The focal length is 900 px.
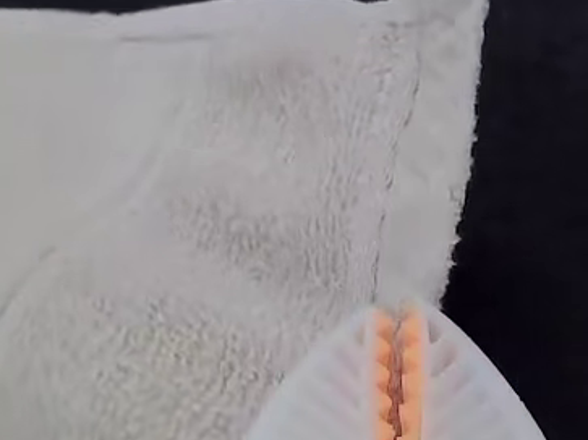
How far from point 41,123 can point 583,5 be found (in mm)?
145

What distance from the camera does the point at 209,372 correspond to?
18.5 cm

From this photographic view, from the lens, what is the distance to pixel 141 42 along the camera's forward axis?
23.3 centimetres

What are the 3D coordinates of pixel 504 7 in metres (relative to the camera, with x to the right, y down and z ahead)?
(0.050, -0.052, 0.208)

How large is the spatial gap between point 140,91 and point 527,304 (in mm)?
113

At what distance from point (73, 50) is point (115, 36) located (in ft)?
0.046

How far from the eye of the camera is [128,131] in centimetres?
22.2

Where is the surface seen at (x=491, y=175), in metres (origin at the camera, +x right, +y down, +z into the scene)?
(0.043, -0.010, 0.190)

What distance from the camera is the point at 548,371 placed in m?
0.168

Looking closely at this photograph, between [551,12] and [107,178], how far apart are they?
11.6cm

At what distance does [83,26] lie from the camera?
0.243 meters

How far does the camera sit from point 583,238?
17.7 cm

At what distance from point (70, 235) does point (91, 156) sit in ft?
0.074

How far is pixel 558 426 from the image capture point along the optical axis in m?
0.163

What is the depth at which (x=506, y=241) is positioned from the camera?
182 mm

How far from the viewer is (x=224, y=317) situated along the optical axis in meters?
0.189

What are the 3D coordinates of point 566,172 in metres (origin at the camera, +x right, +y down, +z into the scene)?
(0.058, -0.010, 0.184)

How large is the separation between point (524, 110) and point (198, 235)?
3.08 inches
